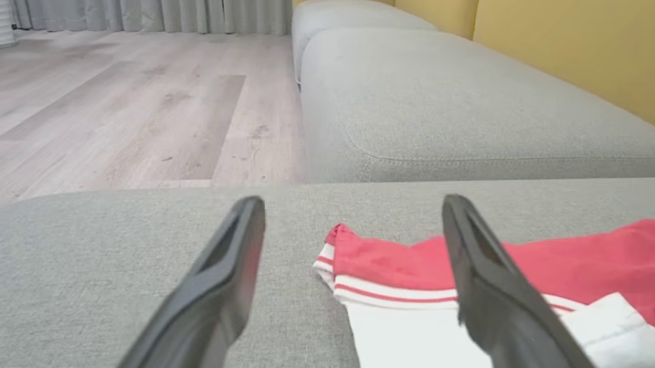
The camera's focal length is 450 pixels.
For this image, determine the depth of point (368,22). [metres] 1.692 metres
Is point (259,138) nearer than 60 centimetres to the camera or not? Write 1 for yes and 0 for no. 0
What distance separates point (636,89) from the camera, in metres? 0.811 metres
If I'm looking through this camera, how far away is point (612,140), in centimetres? 63.0 centimetres
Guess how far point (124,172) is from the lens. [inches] 49.8 inches
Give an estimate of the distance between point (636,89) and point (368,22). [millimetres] 1075 millimetres
